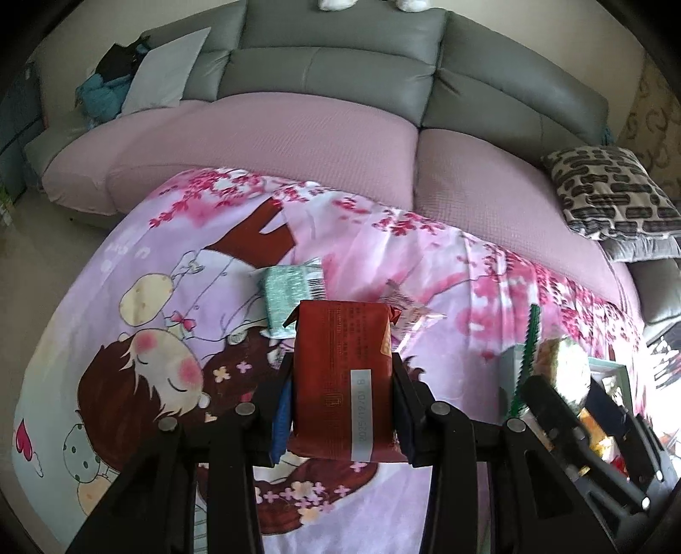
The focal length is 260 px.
How much extra depth does the spot at (211, 312) have over the red packet at (340, 374)? Use inches. 5
Distance from the spot at (397, 211) to the red packet at (340, 374)? Use inches. 12
Looking at this photo, what's the depth of the spot at (380, 448)? Use inches. 3
Next, the distance between the spot at (134, 179) and the spot at (494, 205). Use inches. 31
checking depth order, the spot at (494, 205) or the spot at (209, 309) nearer the camera? spot at (209, 309)
Between the spot at (281, 168) and the spot at (380, 448), what's the distance? Use inches. 16
In this picture, how far from the camera is the spot at (281, 168)? Use inches. 15
Find the distance between the spot at (134, 179) and the camera. Use inches. 17
